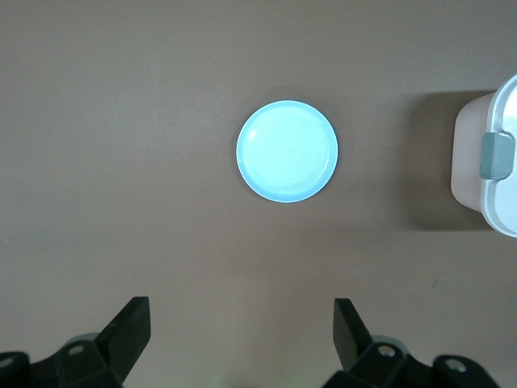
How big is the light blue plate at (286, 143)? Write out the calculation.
True size ≈ 18.6 cm
Edge pixels: (287, 101), (287, 202)
Apparent size = 202 - 101 = 101 px
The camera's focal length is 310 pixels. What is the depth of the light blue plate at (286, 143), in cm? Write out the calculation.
Depth = focal length × true size / apparent size = 310 × 18.6 / 101 = 57.1 cm
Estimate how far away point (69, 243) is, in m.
0.643
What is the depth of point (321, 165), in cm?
58.6
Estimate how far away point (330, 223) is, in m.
0.613
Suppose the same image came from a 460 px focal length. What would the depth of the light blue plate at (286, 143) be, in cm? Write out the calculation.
Depth = focal length × true size / apparent size = 460 × 18.6 / 101 = 84.7 cm
